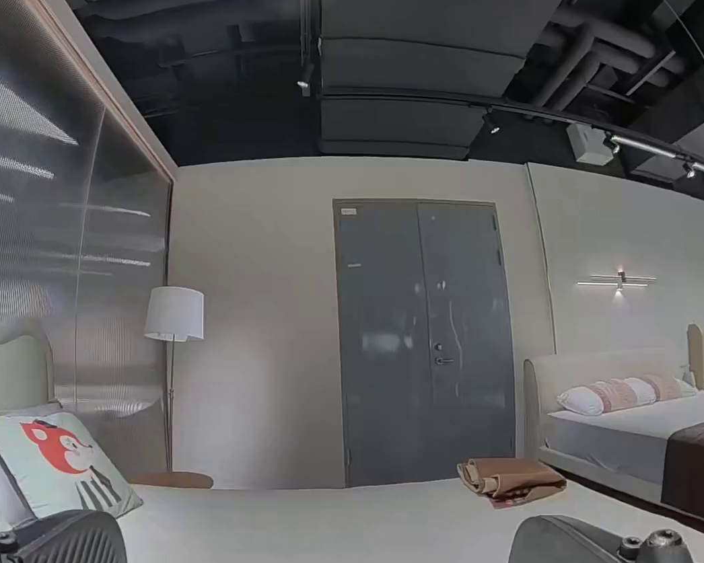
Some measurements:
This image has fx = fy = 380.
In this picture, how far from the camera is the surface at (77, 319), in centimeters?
159cm

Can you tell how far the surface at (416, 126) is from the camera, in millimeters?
2968mm

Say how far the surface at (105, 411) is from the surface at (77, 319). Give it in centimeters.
55cm

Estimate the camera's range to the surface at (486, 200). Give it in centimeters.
333cm

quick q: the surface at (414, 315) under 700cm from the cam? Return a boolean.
true

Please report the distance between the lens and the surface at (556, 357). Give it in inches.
114in

